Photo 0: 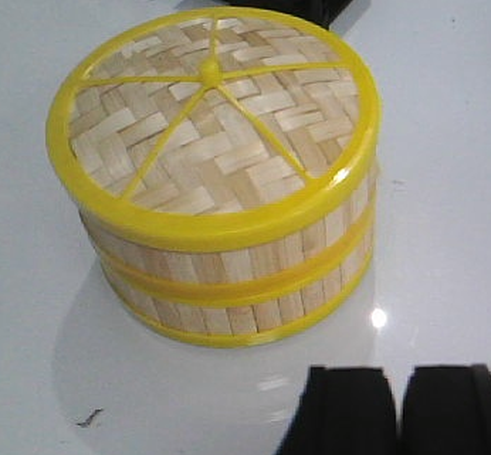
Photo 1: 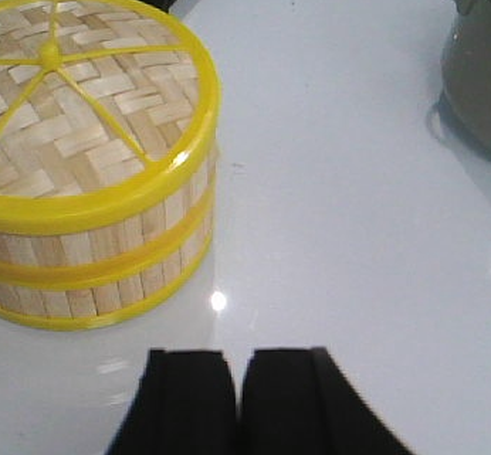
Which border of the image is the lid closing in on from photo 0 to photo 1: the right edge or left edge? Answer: left edge
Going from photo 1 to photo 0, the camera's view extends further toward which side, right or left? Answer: left
